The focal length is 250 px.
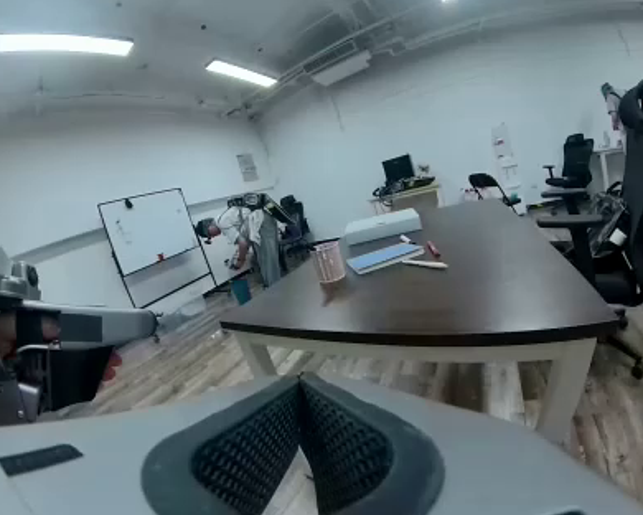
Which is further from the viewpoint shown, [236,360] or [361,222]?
[236,360]

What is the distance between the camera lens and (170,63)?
2.521 meters

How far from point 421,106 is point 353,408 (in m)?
4.528

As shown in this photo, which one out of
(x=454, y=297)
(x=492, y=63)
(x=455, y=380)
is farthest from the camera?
(x=492, y=63)

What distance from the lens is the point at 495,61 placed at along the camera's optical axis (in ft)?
8.954

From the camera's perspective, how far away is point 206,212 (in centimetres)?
378.9

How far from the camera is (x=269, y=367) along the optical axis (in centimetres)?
68.4

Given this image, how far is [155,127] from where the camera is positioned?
306.8 centimetres

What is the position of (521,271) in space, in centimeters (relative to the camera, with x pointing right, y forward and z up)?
(41.0, 43.9, -3.1)

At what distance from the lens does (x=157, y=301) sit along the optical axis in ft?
9.451

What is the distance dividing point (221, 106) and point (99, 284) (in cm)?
362.7

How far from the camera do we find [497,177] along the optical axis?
329.4 centimetres

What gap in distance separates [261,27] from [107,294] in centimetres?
399.3

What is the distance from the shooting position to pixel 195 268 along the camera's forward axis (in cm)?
346.0

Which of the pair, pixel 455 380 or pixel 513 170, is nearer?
pixel 455 380

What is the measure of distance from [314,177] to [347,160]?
2.546 feet

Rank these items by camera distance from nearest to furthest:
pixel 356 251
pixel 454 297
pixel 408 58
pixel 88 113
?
pixel 454 297, pixel 356 251, pixel 88 113, pixel 408 58

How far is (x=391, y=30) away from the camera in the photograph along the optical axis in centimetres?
273.9

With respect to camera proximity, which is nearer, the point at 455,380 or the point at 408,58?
the point at 455,380

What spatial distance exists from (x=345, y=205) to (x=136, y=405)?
4.308m

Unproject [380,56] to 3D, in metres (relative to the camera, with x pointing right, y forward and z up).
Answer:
(1.050, 3.515, 3.402)

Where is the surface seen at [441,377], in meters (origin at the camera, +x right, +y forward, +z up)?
(0.618, 1.160, -0.613)

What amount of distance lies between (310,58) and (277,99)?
1643 millimetres
